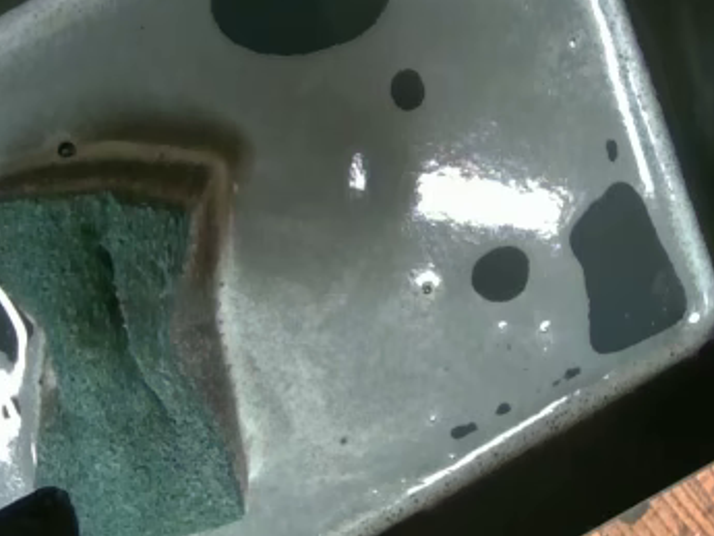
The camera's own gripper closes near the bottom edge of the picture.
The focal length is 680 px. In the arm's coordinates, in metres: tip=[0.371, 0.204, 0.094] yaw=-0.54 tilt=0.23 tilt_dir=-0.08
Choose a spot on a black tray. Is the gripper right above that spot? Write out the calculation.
Black tray: pixel (423, 307)
Where the gripper would land: (329, 293)
Offset right in the picture ≈ 0.026 m
Offset up in the picture ≈ -0.006 m
Picture right, in the arm's axes = (cos(yaw), sin(yaw)) = (cos(-0.54), sin(-0.54)) = (0.858, -0.514)
Picture up, in the arm's axes = (-sin(yaw), cos(yaw)) = (0.514, 0.858)
Move = offset right * picture right + offset up * picture up = 0.026 * (0.858, -0.514) + (-0.006) * (0.514, 0.858) = (0.019, -0.019) m
Goal = tip + move = (0.371, 0.204) + (0.019, -0.019) = (0.390, 0.185) m
Length of the move = sqrt(0.019^2 + (-0.019)^2) = 0.027 m
Lined up (within 0.02 m)? 0.027 >= 0.02, so no
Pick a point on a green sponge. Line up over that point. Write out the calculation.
Green sponge: pixel (123, 369)
Where the gripper would land: (329, 293)
Offset right in the picture ≈ -0.049 m
Offset up in the picture ≈ -0.004 m
Picture right, in the arm's axes = (cos(yaw), sin(yaw)) = (cos(-0.54), sin(-0.54)) = (0.858, -0.514)
Picture up, in the arm's axes = (-sin(yaw), cos(yaw)) = (0.514, 0.858)
Move = offset right * picture right + offset up * picture up = -0.049 * (0.858, -0.514) + (-0.004) * (0.514, 0.858) = (-0.044, 0.022) m
Goal = tip + move = (0.371, 0.204) + (-0.044, 0.022) = (0.327, 0.226) m
Length of the move = sqrt((-0.044)^2 + 0.022^2) = 0.049 m
Lined up to begin with (within 0.02 m)? 0.049 >= 0.02, so no
